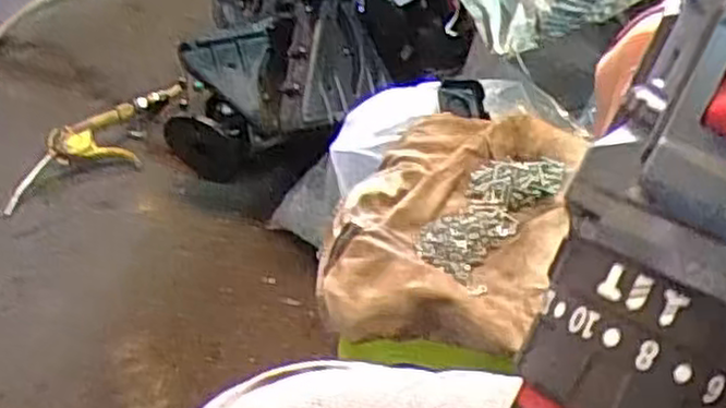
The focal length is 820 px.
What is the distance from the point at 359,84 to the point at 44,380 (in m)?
0.487

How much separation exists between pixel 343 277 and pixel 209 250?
42.9 centimetres

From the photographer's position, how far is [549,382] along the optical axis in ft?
0.543

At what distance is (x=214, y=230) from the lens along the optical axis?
104.0 cm

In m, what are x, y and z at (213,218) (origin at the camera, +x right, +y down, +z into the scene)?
(-0.194, 0.019, 1.058)

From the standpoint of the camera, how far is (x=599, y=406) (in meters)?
0.158

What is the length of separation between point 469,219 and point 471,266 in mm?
47

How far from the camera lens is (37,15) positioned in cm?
130.2

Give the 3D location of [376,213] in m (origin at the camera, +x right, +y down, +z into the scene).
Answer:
(0.011, 0.008, 0.668)

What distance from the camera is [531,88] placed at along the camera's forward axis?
93.3 cm

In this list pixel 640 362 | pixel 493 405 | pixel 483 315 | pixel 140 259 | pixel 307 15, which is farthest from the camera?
pixel 140 259

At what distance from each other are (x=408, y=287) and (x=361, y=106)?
1.174 ft

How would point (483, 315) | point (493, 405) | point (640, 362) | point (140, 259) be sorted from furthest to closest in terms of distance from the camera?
point (140, 259), point (483, 315), point (493, 405), point (640, 362)

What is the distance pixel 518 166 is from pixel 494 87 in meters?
0.213

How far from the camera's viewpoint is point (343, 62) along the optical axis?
3.128 feet

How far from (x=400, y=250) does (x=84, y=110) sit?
2.426 feet

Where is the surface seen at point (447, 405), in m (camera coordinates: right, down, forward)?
(0.037, 0.088, 0.355)

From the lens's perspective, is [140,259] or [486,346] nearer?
[486,346]

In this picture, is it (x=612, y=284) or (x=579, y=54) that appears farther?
(x=579, y=54)

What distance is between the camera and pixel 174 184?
3.603ft

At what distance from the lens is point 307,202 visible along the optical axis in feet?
3.240

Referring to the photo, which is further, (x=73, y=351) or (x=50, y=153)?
(x=50, y=153)

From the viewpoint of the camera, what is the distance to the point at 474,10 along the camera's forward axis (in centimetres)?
89.6
